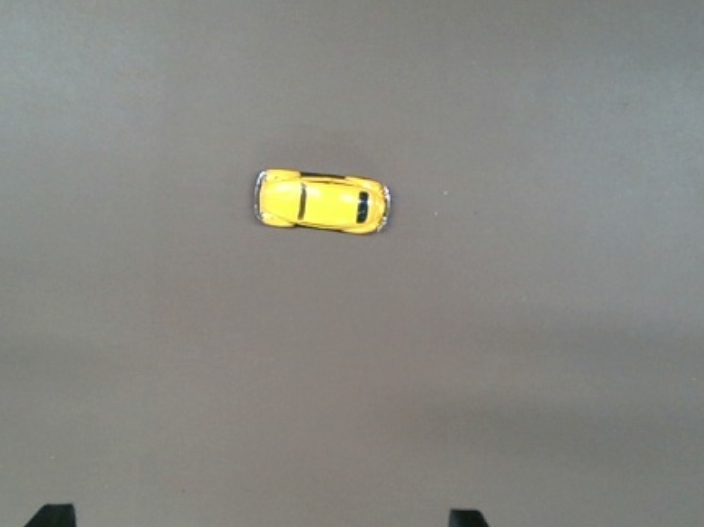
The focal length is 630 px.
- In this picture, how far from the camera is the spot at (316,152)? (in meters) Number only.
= 0.545
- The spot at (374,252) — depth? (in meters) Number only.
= 0.559
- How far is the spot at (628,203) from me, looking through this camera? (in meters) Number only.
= 0.559
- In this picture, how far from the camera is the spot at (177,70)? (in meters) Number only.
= 0.530
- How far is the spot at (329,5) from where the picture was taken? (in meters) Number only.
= 0.527
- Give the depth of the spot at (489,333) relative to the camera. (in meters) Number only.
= 0.572
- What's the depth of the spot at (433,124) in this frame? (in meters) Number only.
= 0.545
